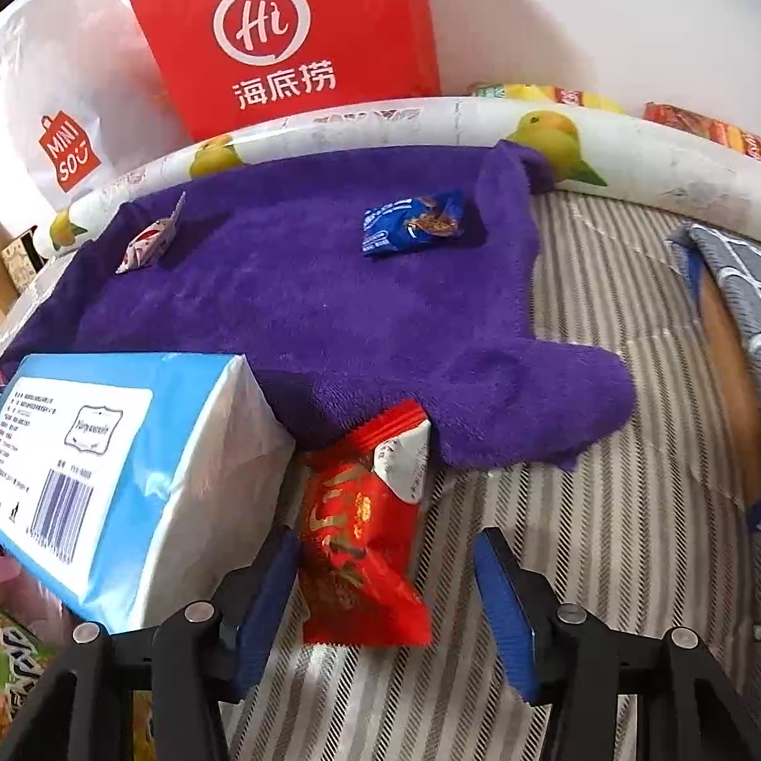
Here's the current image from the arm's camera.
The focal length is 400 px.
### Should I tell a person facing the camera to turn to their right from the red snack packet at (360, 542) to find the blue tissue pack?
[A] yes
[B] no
[A] yes

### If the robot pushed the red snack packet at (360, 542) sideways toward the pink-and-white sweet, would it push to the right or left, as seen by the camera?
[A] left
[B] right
[A] left

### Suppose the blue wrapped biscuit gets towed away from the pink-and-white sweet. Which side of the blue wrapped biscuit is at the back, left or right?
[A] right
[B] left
[B] left

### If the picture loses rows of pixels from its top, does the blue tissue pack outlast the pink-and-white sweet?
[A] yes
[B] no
[A] yes

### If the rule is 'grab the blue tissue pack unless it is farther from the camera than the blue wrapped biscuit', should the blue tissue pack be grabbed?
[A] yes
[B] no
[A] yes

